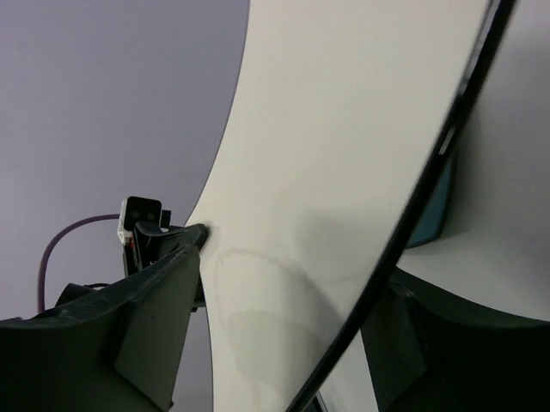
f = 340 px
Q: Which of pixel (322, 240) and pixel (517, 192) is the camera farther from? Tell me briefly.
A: Pixel (517, 192) lies farther out.
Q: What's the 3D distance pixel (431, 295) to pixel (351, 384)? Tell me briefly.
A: That's roughly 40 cm.
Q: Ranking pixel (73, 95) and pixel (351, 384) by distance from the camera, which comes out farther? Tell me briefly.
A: The more distant is pixel (73, 95).
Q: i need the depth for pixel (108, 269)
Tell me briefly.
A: Approximately 64 cm.
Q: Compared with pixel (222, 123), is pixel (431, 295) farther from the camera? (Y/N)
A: N
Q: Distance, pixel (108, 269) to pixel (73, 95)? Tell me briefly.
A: Approximately 32 cm.
